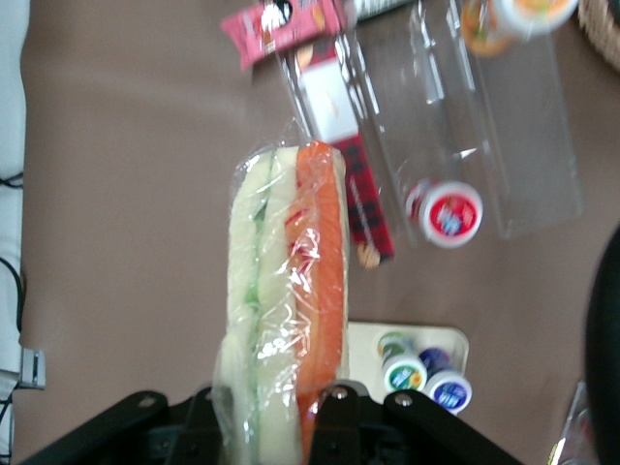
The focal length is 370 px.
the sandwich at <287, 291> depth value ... 123 mm
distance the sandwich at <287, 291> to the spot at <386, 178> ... 402 mm
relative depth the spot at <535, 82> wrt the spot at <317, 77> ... 95 mm
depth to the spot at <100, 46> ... 478 mm
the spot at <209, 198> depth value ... 520 mm
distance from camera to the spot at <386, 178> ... 500 mm
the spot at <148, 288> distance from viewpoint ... 554 mm
